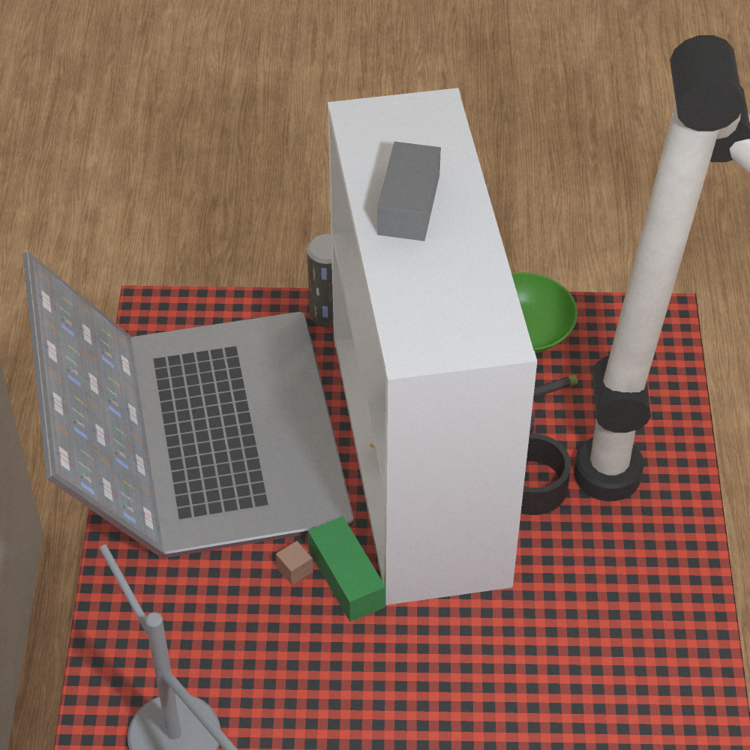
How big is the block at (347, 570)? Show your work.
Real size ≈ 12.2 cm
Opposite edges: (321, 525), (372, 612)
Apparent size = sqrt((372 - 321)^2 + (612 - 525)^2) = 101 px
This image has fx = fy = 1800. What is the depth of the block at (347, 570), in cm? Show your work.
Distance = focal length * real size / apparent size = 1800 * 12.2 / 101 = 217.4 cm
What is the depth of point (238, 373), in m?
2.361
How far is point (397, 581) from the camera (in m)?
2.113
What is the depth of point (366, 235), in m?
1.952
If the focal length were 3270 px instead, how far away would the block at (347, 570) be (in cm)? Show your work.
Distance = focal length * real size / apparent size = 3270 * 12.2 / 101 = 395.0 cm
